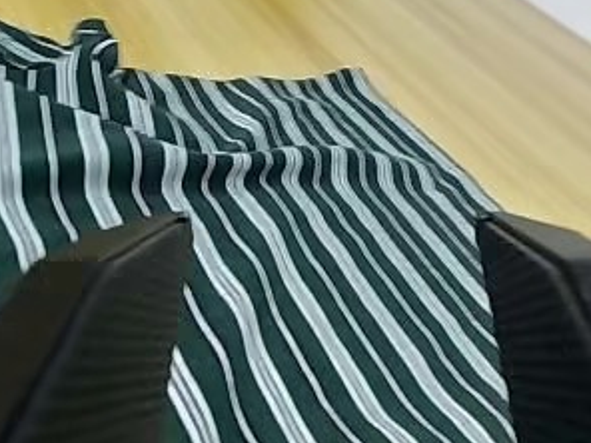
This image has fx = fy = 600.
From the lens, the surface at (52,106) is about 30 cm away.
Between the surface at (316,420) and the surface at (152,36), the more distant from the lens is the surface at (152,36).
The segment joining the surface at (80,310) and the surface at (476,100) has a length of 51 cm.
